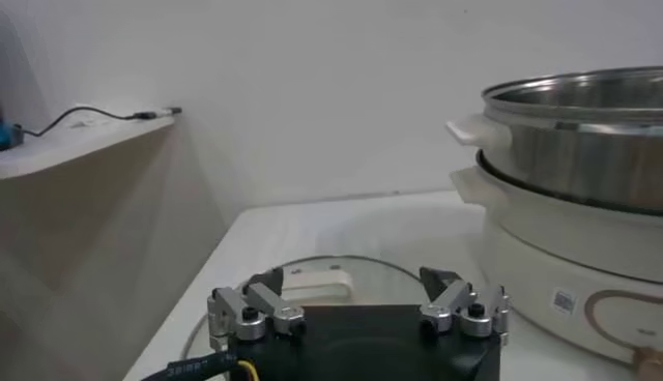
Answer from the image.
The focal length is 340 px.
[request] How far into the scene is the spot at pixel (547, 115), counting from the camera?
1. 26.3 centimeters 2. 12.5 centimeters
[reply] 1
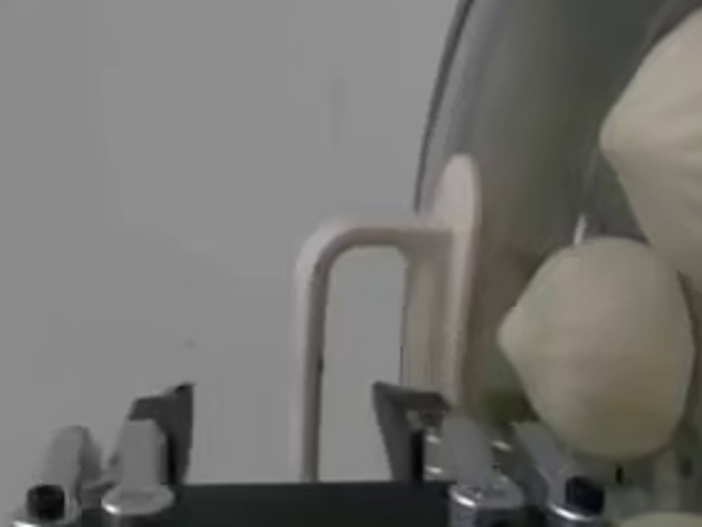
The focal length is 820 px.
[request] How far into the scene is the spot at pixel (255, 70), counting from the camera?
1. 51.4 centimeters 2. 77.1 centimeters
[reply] 1
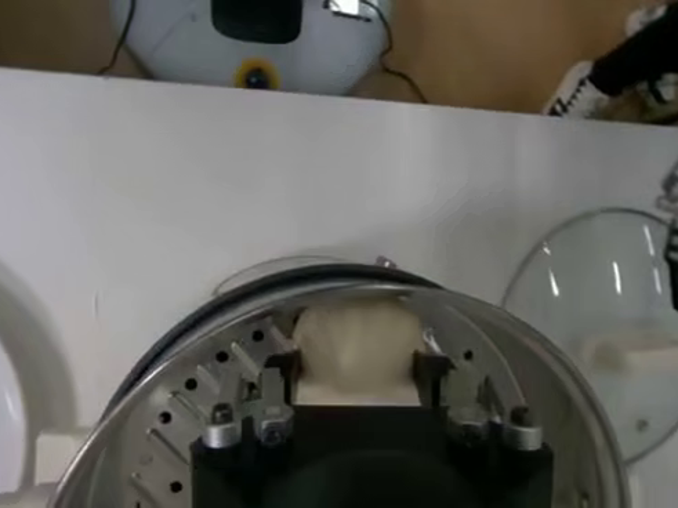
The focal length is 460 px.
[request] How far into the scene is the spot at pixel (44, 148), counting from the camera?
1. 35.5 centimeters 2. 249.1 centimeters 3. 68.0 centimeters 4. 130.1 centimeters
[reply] 1
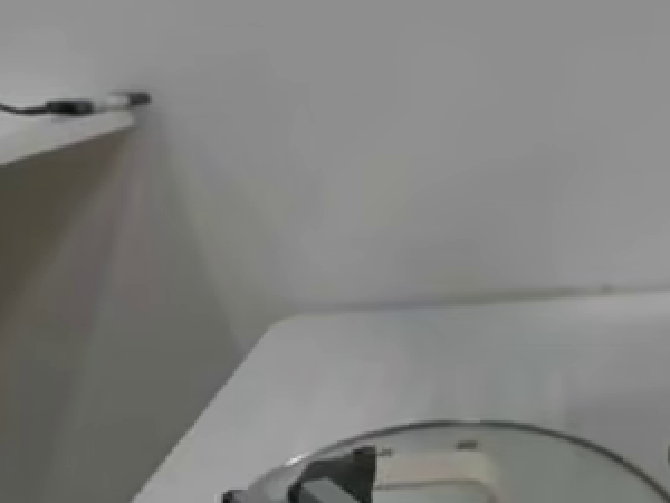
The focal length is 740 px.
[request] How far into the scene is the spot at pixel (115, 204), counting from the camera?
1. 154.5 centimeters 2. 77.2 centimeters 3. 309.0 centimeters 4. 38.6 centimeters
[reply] 2
